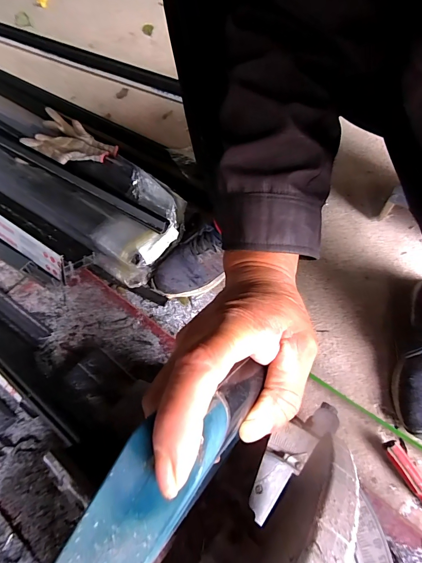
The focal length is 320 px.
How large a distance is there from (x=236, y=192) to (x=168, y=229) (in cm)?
37.9

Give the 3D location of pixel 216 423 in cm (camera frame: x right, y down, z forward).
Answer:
(0.3, 6.6, 15.1)

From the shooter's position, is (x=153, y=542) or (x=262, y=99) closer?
(x=153, y=542)

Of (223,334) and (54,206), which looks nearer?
(223,334)

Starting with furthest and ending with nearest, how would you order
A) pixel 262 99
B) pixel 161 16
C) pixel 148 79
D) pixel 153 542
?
1. pixel 161 16
2. pixel 148 79
3. pixel 262 99
4. pixel 153 542

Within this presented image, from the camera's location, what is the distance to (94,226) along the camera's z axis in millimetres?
628

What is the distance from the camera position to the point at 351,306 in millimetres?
579

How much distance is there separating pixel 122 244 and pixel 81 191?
165 mm

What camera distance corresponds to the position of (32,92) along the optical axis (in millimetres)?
961

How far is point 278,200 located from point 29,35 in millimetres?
1285

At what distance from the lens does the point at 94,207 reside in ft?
2.134

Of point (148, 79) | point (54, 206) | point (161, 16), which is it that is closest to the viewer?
point (54, 206)

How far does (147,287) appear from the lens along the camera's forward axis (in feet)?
2.118

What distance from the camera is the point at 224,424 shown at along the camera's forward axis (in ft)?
0.507

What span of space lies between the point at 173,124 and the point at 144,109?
0.110 m

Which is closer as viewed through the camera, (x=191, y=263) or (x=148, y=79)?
(x=191, y=263)

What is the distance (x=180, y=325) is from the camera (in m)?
0.603

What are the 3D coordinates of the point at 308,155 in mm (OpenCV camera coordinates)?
(75, -96, 237)

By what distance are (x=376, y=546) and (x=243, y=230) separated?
39.2 centimetres

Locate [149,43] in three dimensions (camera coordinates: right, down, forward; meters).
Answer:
(-0.200, -0.801, 1.094)

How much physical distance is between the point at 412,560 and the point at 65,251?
704 mm

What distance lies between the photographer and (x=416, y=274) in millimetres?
588

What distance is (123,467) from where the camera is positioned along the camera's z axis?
0.480 feet
